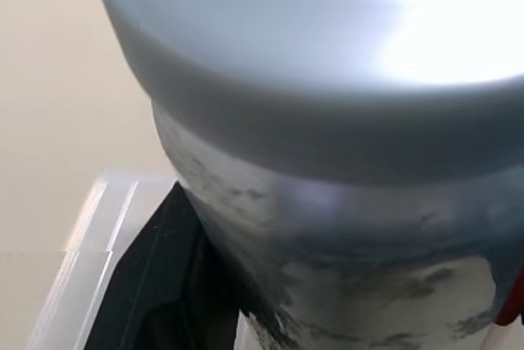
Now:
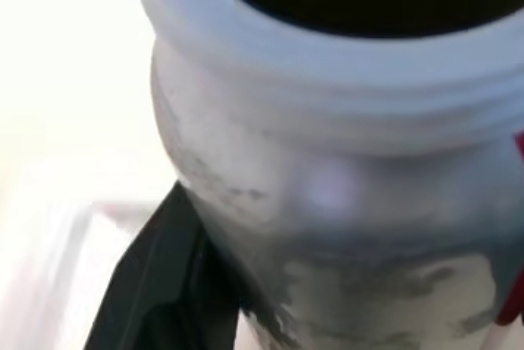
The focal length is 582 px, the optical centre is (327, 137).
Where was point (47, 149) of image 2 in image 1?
[108, 162]
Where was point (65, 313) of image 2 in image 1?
hidden
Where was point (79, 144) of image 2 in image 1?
[137, 159]
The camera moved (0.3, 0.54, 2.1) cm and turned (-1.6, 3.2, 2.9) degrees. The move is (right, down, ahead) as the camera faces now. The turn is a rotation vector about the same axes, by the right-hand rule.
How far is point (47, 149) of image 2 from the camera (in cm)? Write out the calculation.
In image 1: (108, 162)
Lens distortion: small
With the camera's turn undone = (108, 162) rotated by (1.6, -3.2, -2.9) degrees = (72, 158)
Parallax in x = 72 - 47 = 25 px
Pixels from centre = 72 - 327 = -255 px
Depth = (focal length * move right - pixels from centre * move ahead) / parallax = (582 * 0.3 - (-255) * 2.1) / 25 = (174.6 - (-535.5)) / 25 = 710.1 / 25 = 28.4 cm
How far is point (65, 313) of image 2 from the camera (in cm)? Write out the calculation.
In image 1: hidden, so can't triangulate
Depth ≈ 22.9 cm
